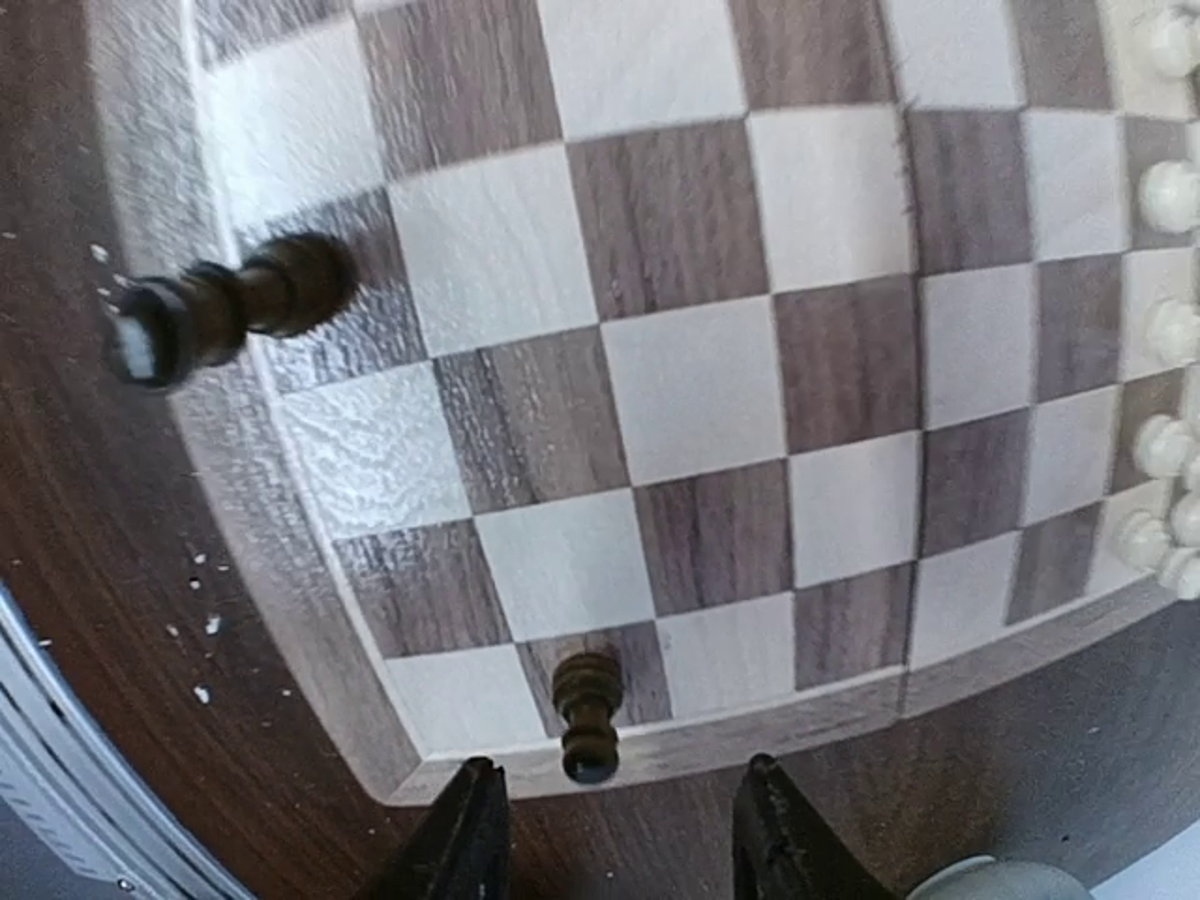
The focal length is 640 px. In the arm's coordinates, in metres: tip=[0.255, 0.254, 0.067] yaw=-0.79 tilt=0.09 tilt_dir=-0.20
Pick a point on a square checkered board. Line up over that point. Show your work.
Square checkered board: at (623, 404)
Spot straight below the gripper: (604, 642)
Offset right in the picture ~ 0.004 m
Offset up in the picture ~ 0.051 m
Picture right, in the arm's axes = (cos(yaw), sin(yaw)) = (cos(-0.79), sin(-0.79)) = (0.704, -0.710)
Picture up, in the arm's axes = (-sin(yaw), cos(yaw)) = (0.710, 0.704)
Move = offset right * picture right + offset up * picture up = 0.004 * (0.704, -0.710) + 0.051 * (0.710, 0.704) = (0.039, 0.033) m
New position = tip + move = (0.255, 0.254) + (0.039, 0.033) = (0.294, 0.287) m
Length of the move = sqrt(0.039**2 + 0.033**2) = 0.051 m
Lined up to begin with (within 0.02 m)? 0.051 >= 0.02, so no
